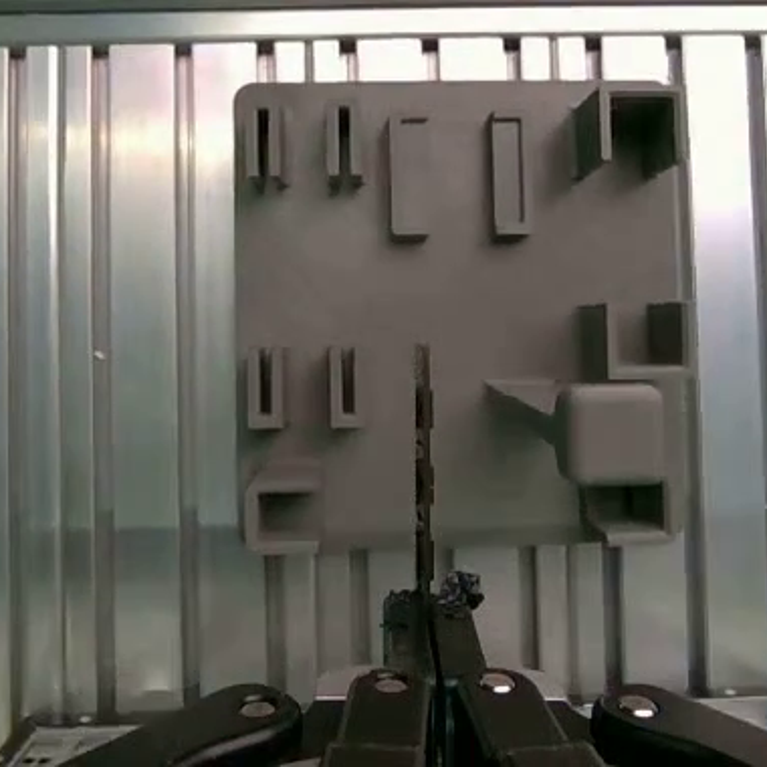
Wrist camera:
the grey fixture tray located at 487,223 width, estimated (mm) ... 199
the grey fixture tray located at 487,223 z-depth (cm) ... 37.3
